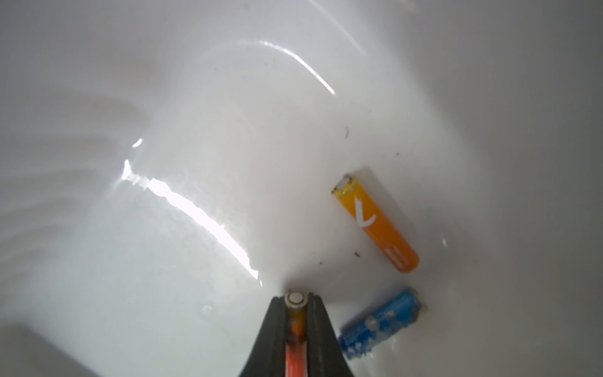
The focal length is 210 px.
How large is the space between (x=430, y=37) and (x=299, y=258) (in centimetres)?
8.8

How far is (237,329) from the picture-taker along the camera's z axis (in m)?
0.105

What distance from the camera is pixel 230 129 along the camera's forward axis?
0.078 meters

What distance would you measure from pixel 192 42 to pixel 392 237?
0.319ft

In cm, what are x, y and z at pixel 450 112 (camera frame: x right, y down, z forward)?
(5.3, -2.4, 7.3)

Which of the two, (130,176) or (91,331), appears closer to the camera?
(130,176)

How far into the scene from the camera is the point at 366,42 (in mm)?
68

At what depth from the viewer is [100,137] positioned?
8.1cm

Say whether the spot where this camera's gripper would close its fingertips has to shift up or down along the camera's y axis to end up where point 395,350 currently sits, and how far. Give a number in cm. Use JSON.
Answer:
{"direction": "down", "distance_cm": 2.8}

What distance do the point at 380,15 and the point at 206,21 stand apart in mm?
55

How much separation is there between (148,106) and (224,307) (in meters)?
0.087

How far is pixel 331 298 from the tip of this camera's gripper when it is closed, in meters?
0.016

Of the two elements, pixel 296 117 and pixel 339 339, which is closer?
pixel 296 117

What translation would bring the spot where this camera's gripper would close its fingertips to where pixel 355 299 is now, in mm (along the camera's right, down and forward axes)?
(26, -3, 2)

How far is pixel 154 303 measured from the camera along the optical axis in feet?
0.332

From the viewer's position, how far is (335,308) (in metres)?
0.099

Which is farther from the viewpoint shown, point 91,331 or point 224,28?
point 91,331

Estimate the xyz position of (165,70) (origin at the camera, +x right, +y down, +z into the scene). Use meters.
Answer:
(-0.046, -0.038, 0.074)

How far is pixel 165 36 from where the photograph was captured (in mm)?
70

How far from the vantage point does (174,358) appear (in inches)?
4.38

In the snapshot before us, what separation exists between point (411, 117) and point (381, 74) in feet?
0.059

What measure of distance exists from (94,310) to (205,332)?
55 mm

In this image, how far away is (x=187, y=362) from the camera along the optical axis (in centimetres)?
11.2

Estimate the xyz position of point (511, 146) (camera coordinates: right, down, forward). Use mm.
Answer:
(77, -14, 76)

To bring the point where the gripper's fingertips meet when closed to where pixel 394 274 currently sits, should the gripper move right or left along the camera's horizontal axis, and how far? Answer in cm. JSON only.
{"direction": "right", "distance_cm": 4.2}
